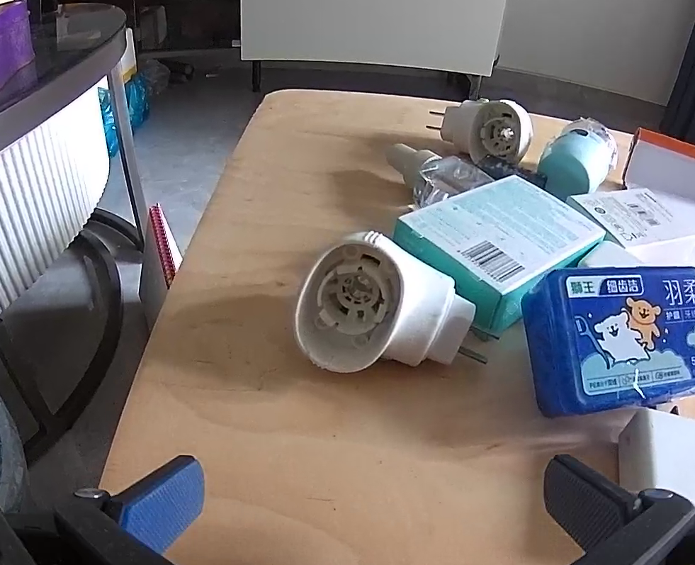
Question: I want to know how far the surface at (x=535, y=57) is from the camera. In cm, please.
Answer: around 158.0 centimeters

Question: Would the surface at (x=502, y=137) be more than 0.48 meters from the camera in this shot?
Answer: no

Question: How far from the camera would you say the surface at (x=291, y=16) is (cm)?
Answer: around 112.2 centimeters

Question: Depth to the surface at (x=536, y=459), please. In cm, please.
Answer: around 19.8 centimeters

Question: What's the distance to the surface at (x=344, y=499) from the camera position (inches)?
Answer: around 7.2 inches

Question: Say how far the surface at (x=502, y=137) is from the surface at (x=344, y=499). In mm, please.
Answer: around 290 millimeters

